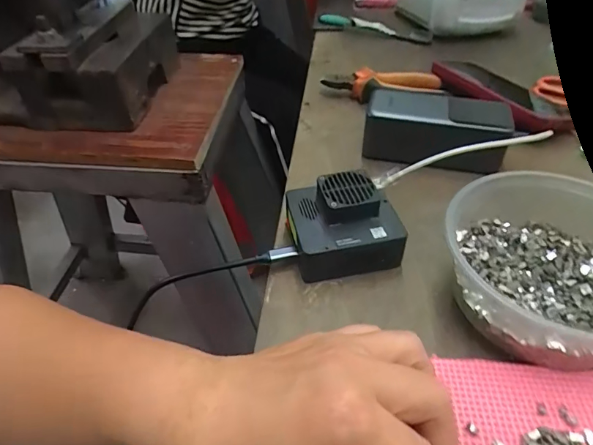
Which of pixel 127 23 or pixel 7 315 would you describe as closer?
pixel 7 315

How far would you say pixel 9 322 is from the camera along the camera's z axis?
0.893 feet

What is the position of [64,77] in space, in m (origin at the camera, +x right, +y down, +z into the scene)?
(-0.268, -0.168, 0.491)

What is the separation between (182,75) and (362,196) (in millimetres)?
458

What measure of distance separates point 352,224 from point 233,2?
896 mm

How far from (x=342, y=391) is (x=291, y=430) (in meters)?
0.025

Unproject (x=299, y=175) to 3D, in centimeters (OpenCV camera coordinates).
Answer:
(0.3, -4.9, 44.3)

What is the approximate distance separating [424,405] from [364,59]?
562 millimetres

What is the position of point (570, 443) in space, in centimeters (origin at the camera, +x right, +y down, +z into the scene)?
(13.7, 11.0, 21.1)

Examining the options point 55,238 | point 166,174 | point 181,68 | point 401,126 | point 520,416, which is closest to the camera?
point 520,416

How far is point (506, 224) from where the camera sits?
0.316 meters

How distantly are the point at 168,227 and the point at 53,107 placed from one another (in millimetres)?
202

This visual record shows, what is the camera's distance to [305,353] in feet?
0.628

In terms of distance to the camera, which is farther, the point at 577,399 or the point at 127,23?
the point at 127,23

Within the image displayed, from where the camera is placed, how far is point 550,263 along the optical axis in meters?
0.300

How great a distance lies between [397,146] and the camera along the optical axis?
1.368 ft

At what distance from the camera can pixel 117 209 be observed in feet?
3.396

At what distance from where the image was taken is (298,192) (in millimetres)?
342

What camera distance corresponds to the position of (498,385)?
0.240m

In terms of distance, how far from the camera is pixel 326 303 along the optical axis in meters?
0.305

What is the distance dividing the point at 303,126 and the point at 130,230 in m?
0.785

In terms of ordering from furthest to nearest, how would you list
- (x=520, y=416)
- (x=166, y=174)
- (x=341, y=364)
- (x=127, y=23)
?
(x=127, y=23) → (x=166, y=174) → (x=520, y=416) → (x=341, y=364)

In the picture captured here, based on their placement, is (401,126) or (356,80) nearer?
(401,126)
